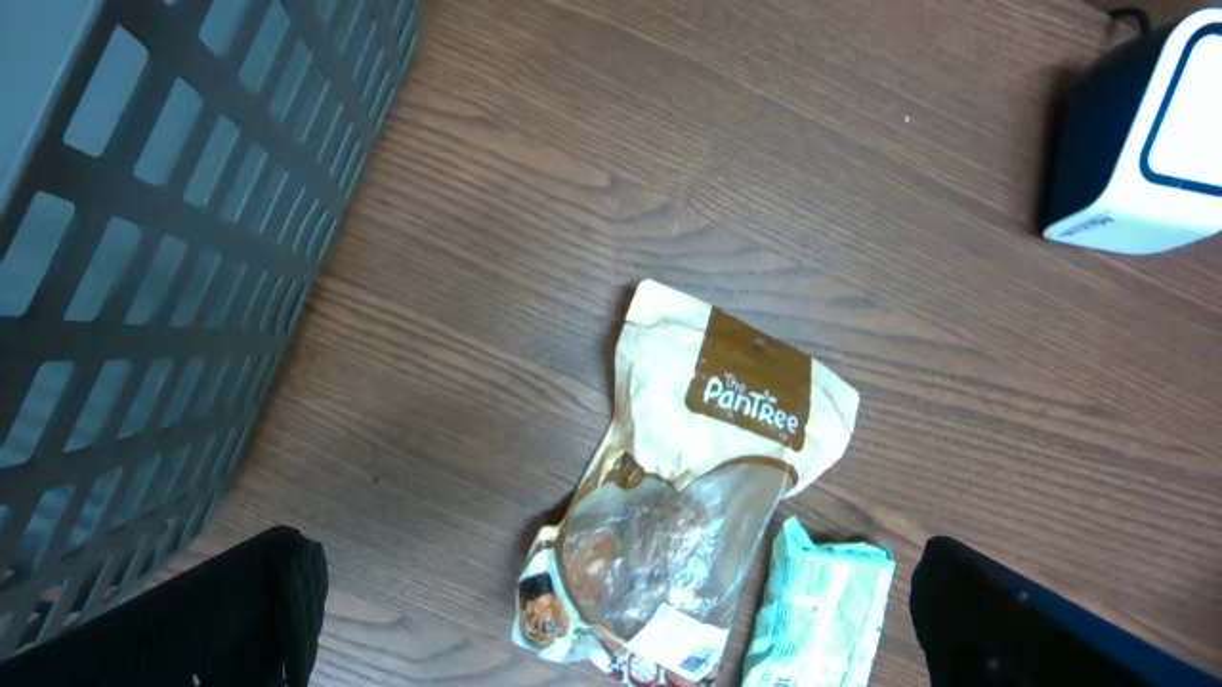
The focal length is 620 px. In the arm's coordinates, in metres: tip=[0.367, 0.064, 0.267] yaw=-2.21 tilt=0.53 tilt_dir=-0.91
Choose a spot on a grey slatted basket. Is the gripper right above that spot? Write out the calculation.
Grey slatted basket: pixel (193, 111)
Spot straight below the gripper: (542, 425)
Offset right in the picture ≈ -0.101 m
Offset up in the picture ≈ 0.099 m
Picture right, in the arm's axes = (cos(yaw), sin(yaw)) = (cos(-2.21), sin(-2.21)) = (-0.597, -0.803)
Picture up, in the arm's axes = (-sin(yaw), cos(yaw)) = (0.803, -0.597)
Move = offset right × picture right + offset up × picture up = -0.101 × (-0.597, -0.803) + 0.099 × (0.803, -0.597) = (0.140, 0.022) m
Target = tip + move = (0.367, 0.064) + (0.140, 0.022) = (0.507, 0.086) m
Distance to move = √(0.140² + 0.022²) = 0.142 m
Lined up (within 0.02 m)? 0.142 ≥ 0.02, so no
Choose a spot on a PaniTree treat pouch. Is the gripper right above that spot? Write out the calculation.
PaniTree treat pouch: pixel (736, 413)
Spot straight below the gripper: (542, 425)
Offset right in the picture ≈ 0.100 m
Offset up in the picture ≈ 0.010 m
Picture right, in the arm's axes = (cos(yaw), sin(yaw)) = (cos(-2.21), sin(-2.21)) = (-0.597, -0.803)
Picture up, in the arm's axes = (-sin(yaw), cos(yaw)) = (0.803, -0.597)
Move = offset right × picture right + offset up × picture up = 0.100 × (-0.597, -0.803) + 0.010 × (0.803, -0.597) = (-0.052, -0.086) m
Target = tip + move = (0.367, 0.064) + (-0.052, -0.086) = (0.315, -0.022) m
Distance to move = √((-0.052)² + (-0.086)²) = 0.100 m
Lined up (within 0.02 m)? 0.100 ≥ 0.02, so no
